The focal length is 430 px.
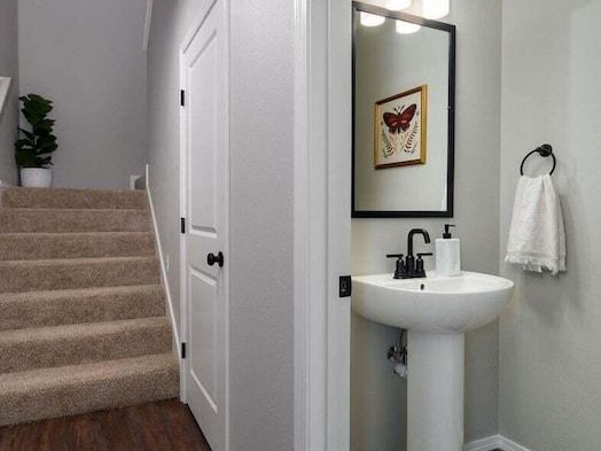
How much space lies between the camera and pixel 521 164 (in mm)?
1917

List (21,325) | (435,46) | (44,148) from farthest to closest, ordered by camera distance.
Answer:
(44,148) → (21,325) → (435,46)

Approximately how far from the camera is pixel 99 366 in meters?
2.49

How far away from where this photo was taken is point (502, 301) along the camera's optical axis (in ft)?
4.94

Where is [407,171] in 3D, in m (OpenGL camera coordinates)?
(0.45, 0.23, -1.85)

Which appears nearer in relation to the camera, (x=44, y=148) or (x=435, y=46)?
(x=435, y=46)

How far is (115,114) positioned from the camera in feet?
15.2

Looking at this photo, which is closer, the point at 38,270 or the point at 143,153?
the point at 38,270

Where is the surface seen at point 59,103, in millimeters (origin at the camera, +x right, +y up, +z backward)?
(-2491, 1254, -4351)

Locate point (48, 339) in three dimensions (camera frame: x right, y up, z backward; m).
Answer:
(-1.47, -0.66, -2.45)

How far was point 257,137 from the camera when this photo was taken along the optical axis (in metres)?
1.45

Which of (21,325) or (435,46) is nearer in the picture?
(435,46)

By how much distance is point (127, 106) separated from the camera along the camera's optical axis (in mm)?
4684

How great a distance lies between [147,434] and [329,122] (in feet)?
5.98

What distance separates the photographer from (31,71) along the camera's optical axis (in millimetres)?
4213

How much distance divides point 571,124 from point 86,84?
4426 millimetres

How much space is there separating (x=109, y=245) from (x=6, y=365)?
118cm

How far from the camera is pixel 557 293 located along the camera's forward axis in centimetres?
185

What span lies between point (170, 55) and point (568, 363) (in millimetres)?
2823

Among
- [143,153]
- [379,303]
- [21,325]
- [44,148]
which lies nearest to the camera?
[379,303]

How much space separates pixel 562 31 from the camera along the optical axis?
5.92 feet

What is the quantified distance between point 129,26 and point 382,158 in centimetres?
406

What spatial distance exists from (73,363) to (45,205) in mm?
1659
